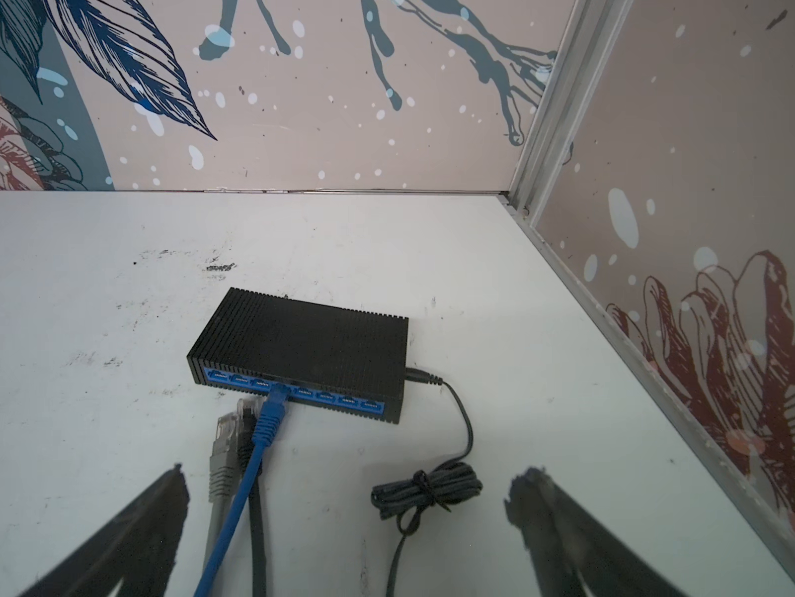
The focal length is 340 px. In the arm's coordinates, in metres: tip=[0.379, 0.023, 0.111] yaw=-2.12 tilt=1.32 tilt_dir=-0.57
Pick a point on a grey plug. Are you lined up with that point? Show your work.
Grey plug: pixel (222, 439)
Where the gripper would land if lowered vertically: (334, 576)
Gap right in the image: about -0.066 m
Gap up in the image: about 0.056 m
Image right, in the arm's axes = (cos(yaw), sin(yaw)) = (cos(-2.12), sin(-2.12)) = (-0.522, -0.853)
Image up, in the arm's axes = (-sin(yaw), cos(yaw)) = (0.853, -0.522)
Move = gap right * image right + gap up * image up = -0.066 * (-0.522, -0.853) + 0.056 * (0.853, -0.522) = (0.082, 0.027) m
Goal = tip + move = (0.379, 0.023) + (0.082, 0.027) = (0.461, 0.050) m
Distance to move = sqrt(0.082^2 + 0.027^2) = 0.086 m
Lined up (within 0.02 m)? 0.086 >= 0.02, so no
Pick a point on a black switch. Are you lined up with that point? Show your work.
Black switch: pixel (301, 351)
Where the gripper would land if lowered vertically: (334, 576)
Gap right in the image: about -0.026 m
Gap up in the image: about 0.106 m
Image right, in the arm's axes = (cos(yaw), sin(yaw)) = (cos(-2.12), sin(-2.12)) = (-0.522, -0.853)
Image up, in the arm's axes = (-sin(yaw), cos(yaw)) = (0.853, -0.522)
Move = gap right * image right + gap up * image up = -0.026 * (-0.522, -0.853) + 0.106 * (0.853, -0.522) = (0.104, -0.033) m
Goal = tip + move = (0.379, 0.023) + (0.104, -0.033) = (0.483, -0.010) m
Distance to move = sqrt(0.104^2 + (-0.033)^2) = 0.109 m
Lined up (within 0.02 m)? 0.109 >= 0.02, so no
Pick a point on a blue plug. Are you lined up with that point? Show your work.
Blue plug: pixel (275, 403)
Where the gripper would land if lowered vertically: (334, 576)
Gap right in the image: about -0.039 m
Gap up in the image: about 0.075 m
Image right, in the arm's axes = (cos(yaw), sin(yaw)) = (cos(-2.12), sin(-2.12)) = (-0.522, -0.853)
Image up, in the arm's axes = (-sin(yaw), cos(yaw)) = (0.853, -0.522)
Move = gap right * image right + gap up * image up = -0.039 * (-0.522, -0.853) + 0.075 * (0.853, -0.522) = (0.084, -0.006) m
Goal = tip + move = (0.379, 0.023) + (0.084, -0.006) = (0.463, 0.017) m
Distance to move = sqrt(0.084^2 + (-0.006)^2) = 0.084 m
Lined up (within 0.02 m)? 0.084 >= 0.02, so no
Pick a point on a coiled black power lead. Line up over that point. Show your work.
Coiled black power lead: pixel (425, 488)
Where the gripper would land if lowered vertically: (334, 576)
Gap right in the image: about 0.045 m
Gap up in the image: about 0.030 m
Image right, in the arm's axes = (cos(yaw), sin(yaw)) = (cos(-2.12), sin(-2.12)) = (-0.522, -0.853)
Image up, in the arm's axes = (-sin(yaw), cos(yaw)) = (0.853, -0.522)
Move = gap right * image right + gap up * image up = 0.045 * (-0.522, -0.853) + 0.030 * (0.853, -0.522) = (0.002, -0.054) m
Goal = tip + move = (0.379, 0.023) + (0.002, -0.054) = (0.381, -0.031) m
Distance to move = sqrt(0.002^2 + (-0.054)^2) = 0.054 m
Lined up to begin with (within 0.02 m)? 0.054 >= 0.02, so no
